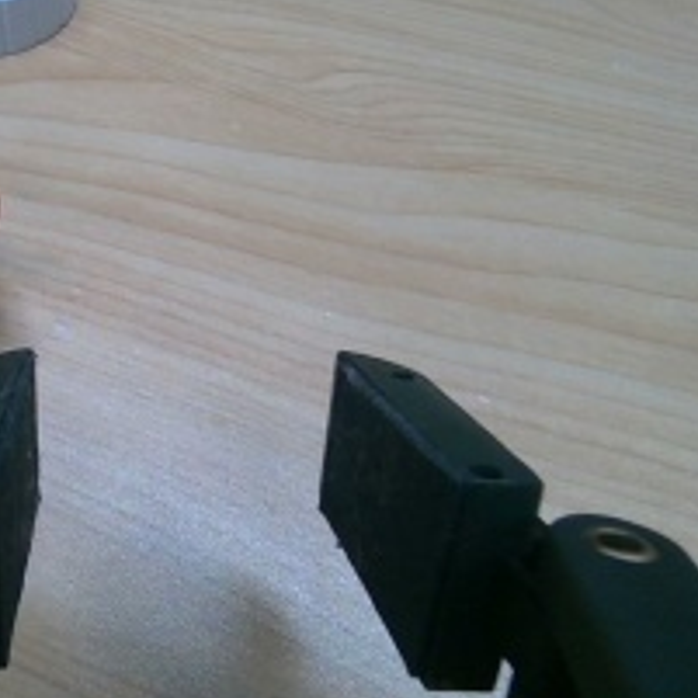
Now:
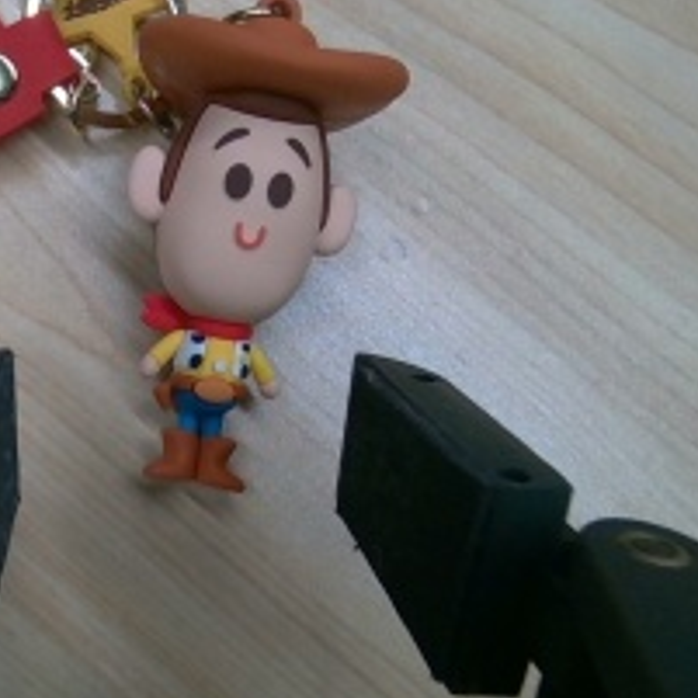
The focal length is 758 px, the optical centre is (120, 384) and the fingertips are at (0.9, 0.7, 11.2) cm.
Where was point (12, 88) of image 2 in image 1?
out of view
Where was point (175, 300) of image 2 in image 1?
out of view
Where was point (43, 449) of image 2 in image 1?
out of view
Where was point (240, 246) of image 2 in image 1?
out of view
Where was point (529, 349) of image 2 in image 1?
[202, 372]
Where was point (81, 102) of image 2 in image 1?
out of view
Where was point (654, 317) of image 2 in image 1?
[303, 323]
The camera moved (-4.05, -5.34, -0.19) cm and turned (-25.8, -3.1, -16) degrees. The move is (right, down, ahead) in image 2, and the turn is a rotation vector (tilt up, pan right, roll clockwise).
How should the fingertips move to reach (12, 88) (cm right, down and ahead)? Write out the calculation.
Same point in image 1: out of view, so can't triangulate
Depth by eye ≈ 12.1 cm
Right of the camera = (x − centre x) × depth / focal length = (12 − 120) × 12.1 / 758 = -1.7 cm
Down from the camera = (y − centre y) × depth / focal length = (88 − 384) × 12.1 / 758 = -4.7 cm
From the fingertips = (right, down, depth) − fingertips = (-1.7, -4.7, 12.1) − (0.9, 0.7, 11.2) = (-2.6, -5.4, 0.9) cm
Between the fingers? no
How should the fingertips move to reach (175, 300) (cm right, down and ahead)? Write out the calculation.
Same point in image 1: out of view, so can't triangulate
Depth by eye ≈ 12.0 cm
Right of the camera = (x − centre x) × depth / focal length = (175 − 120) × 12.0 / 758 = 0.9 cm
Down from the camera = (y − centre y) × depth / focal length = (300 − 384) × 12.0 / 758 = -1.3 cm
From the fingertips = (right, down, depth) − fingertips = (0.9, -1.3, 12.0) − (0.9, 0.7, 11.2) = (0.0, -2.0, 0.8) cm
Between the fingers? maybe
